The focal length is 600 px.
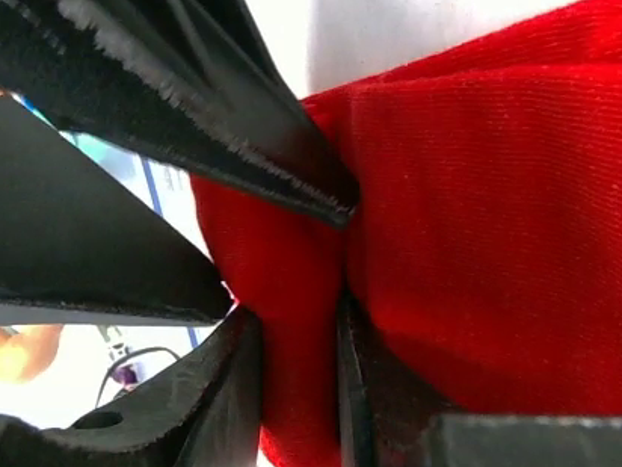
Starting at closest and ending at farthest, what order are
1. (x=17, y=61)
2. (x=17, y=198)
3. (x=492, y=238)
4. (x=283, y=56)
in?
(x=17, y=61) → (x=492, y=238) → (x=17, y=198) → (x=283, y=56)

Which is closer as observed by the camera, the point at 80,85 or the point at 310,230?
the point at 80,85

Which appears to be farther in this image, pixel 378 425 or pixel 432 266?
pixel 432 266

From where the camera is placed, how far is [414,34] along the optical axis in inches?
4.10

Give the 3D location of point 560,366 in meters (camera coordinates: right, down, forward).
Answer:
(0.037, 0.019, 0.086)

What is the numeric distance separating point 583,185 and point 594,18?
20 mm

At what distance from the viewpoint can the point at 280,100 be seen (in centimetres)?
10.8

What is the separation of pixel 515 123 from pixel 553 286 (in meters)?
0.023

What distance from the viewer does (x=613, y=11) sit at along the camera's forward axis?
0.069m

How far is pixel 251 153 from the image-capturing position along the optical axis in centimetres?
9.1

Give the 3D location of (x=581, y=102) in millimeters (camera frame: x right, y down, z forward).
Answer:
(32, -15, 69)

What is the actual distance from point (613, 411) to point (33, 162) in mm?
112

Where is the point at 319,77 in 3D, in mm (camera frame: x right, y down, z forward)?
(2, -36, 138)

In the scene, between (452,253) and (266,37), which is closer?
(452,253)

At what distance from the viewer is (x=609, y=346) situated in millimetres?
77

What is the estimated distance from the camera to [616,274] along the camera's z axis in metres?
0.072

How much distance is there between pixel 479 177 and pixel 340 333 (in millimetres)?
51

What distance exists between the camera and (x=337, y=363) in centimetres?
13.1

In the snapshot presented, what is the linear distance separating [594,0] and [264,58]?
0.058 metres

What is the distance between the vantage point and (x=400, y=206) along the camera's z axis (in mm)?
105

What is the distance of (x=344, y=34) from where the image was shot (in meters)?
0.124

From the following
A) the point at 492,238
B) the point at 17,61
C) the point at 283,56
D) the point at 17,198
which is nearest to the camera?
the point at 17,61

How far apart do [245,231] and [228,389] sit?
0.037 m
